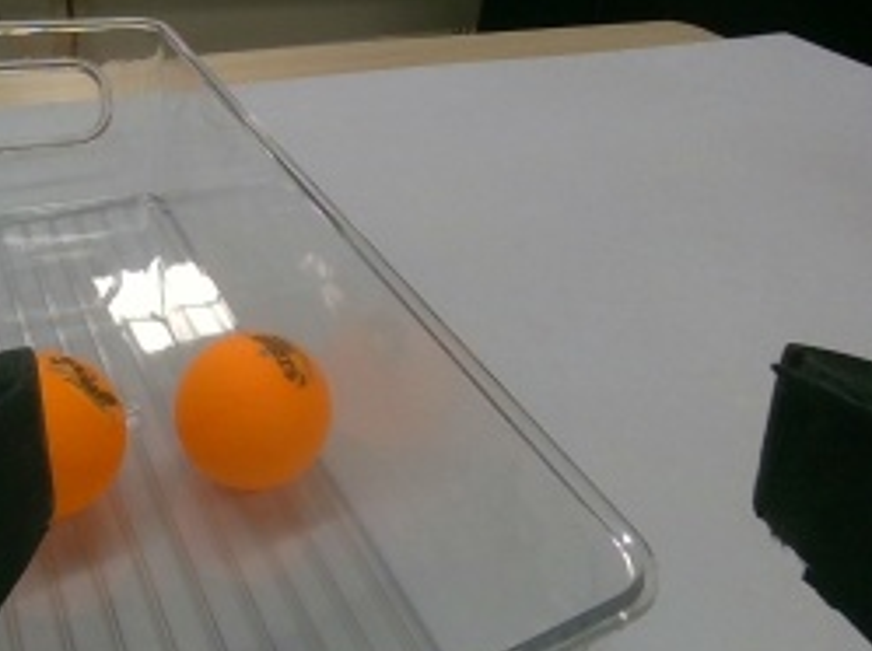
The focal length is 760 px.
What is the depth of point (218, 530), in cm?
19.7
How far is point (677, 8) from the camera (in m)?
1.194
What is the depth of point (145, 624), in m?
0.176
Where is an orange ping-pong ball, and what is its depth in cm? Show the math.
Pixel: (250, 390)
Endpoints: (176, 411), (330, 411)
Size in the image = 330 − 176 = 154 px
Actual size ≈ 3.8 cm
Depth = focal length × actual size ÷ size in the image = 760 × 3.8 ÷ 154 = 18.8 cm
